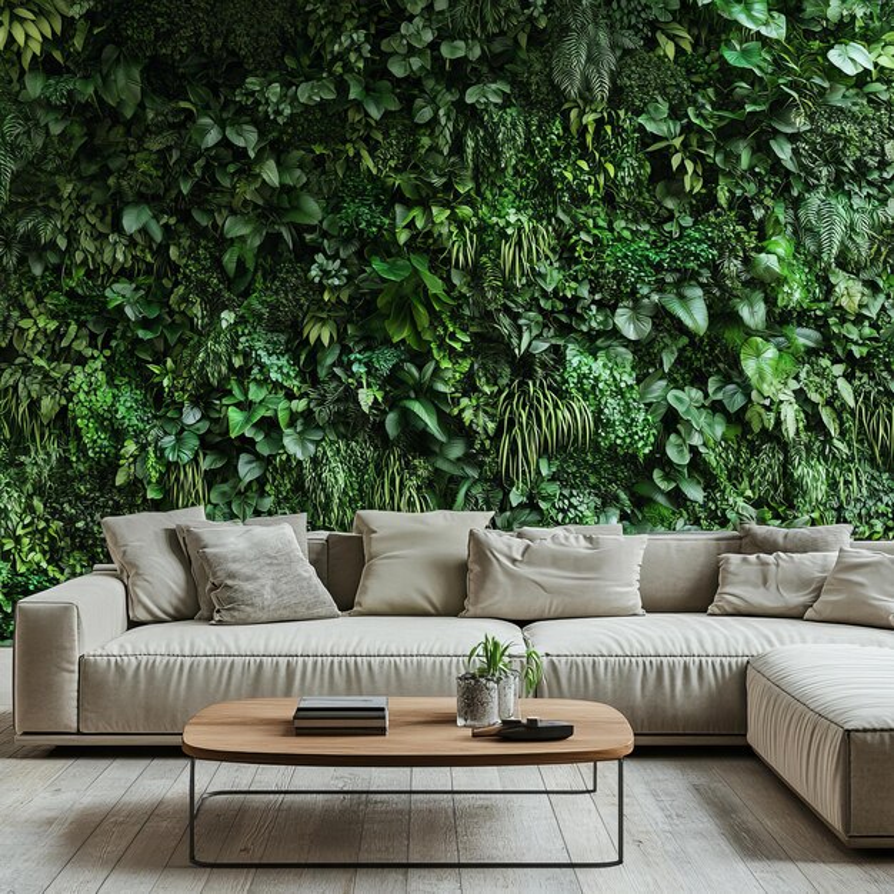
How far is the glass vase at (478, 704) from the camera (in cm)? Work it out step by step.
Edges: (468, 673), (469, 728)
Actual size ≈ 13.6 cm
Apparent size = √((469 - 468)² + (728 - 673)²) = 55 px
Focal length ≈ 1130 px
Depth = focal length × actual size / apparent size = 1130 × 13.6 / 55 = 279.4 cm
